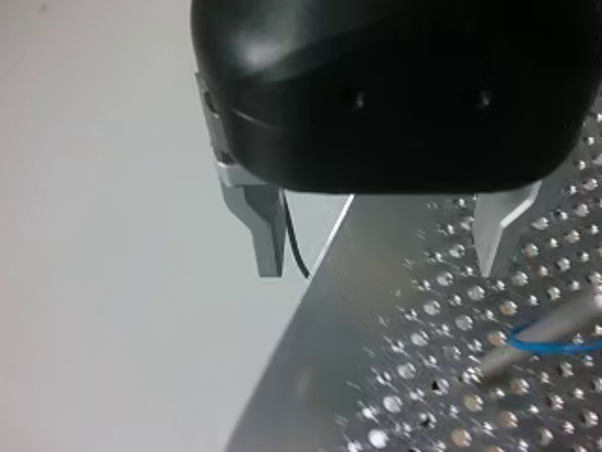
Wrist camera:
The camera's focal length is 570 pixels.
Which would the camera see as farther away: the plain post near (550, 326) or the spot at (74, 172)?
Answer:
the spot at (74, 172)
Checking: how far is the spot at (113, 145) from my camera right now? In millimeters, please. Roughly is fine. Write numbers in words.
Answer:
three hundred eighty-seven millimetres
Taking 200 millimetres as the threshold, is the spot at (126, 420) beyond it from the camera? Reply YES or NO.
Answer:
YES
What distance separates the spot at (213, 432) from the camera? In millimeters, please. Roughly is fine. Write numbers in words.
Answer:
three hundred thirteen millimetres
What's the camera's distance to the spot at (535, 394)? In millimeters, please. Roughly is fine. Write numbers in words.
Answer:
three hundred twelve millimetres
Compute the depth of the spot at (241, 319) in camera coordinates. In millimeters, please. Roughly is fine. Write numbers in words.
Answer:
three hundred thirty-seven millimetres
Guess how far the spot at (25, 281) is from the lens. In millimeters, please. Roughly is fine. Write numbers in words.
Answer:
three hundred fifty-two millimetres
